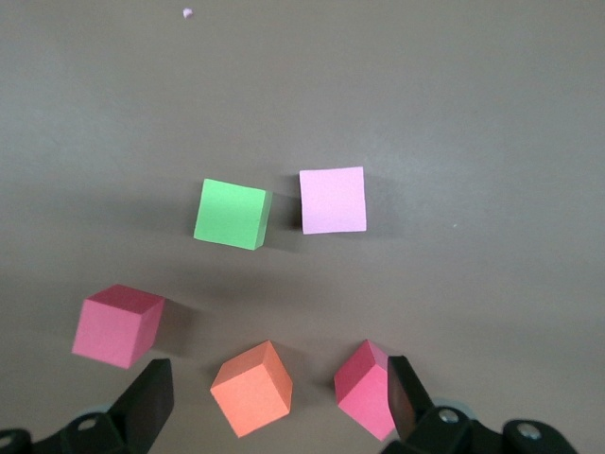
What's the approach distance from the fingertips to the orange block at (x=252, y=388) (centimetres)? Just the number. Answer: 18.8
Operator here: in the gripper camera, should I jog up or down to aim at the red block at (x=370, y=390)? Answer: down
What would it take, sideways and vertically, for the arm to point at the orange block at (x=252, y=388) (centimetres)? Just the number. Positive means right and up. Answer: (-3.9, -12.2)
